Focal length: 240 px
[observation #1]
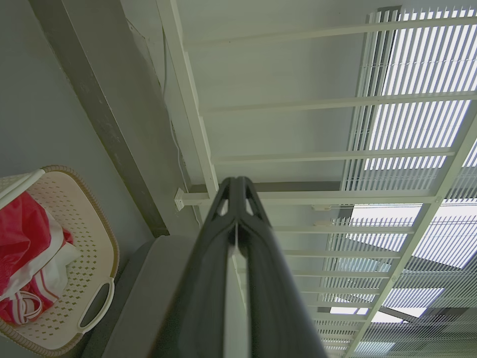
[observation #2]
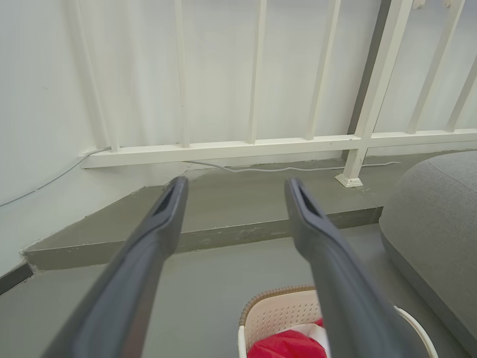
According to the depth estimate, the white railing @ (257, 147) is 70.8 centimeters from the camera.
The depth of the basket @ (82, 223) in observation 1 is 46.7 centimeters.
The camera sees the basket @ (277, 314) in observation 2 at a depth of 45.2 centimeters.
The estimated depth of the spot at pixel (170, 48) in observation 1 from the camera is 59.8 centimeters.
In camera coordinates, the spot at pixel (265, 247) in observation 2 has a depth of 70.2 centimeters.
